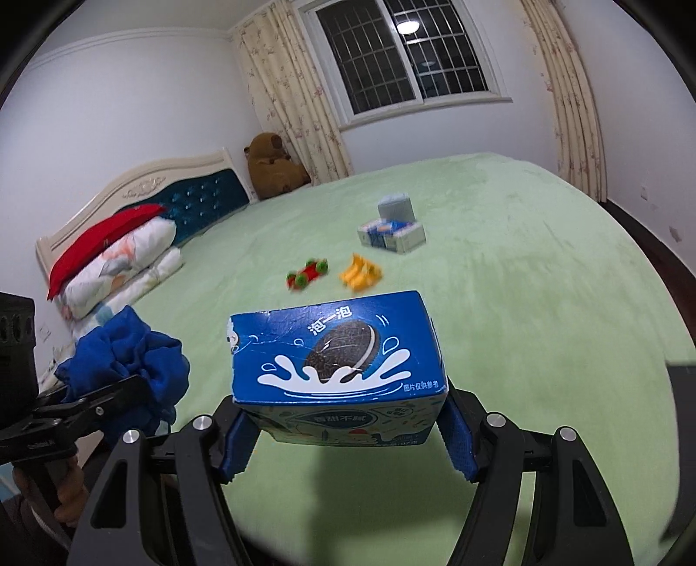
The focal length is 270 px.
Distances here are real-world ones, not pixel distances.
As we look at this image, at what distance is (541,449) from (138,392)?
199 millimetres

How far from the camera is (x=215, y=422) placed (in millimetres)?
77

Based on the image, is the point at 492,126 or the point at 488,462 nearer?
the point at 488,462

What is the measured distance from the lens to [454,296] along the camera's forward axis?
25.6cm

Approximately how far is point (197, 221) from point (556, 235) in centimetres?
198.2

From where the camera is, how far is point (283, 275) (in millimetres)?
468

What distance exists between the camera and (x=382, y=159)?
82.02 inches

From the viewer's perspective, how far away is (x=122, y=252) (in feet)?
2.582

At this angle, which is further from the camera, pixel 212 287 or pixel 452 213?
pixel 212 287

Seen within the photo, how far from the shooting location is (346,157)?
2.137 metres

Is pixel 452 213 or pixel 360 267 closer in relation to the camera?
pixel 360 267

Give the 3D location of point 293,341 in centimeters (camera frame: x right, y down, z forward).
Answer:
(-2.1, 1.4, 9.7)

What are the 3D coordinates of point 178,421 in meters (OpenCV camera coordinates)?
(-0.179, 0.123, 0.217)

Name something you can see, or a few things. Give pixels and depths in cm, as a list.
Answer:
- cloth (131, 353): 13.3 cm
- brown teddy (272, 168): 211.6 cm
- headboard (174, 196): 147.1 cm
- blue cookie box (339, 348): 9.2 cm

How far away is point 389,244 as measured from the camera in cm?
40.2

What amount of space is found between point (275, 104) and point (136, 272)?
6.804ft

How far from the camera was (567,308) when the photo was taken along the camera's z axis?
18.1 centimetres

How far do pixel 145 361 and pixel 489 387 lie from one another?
0.229m
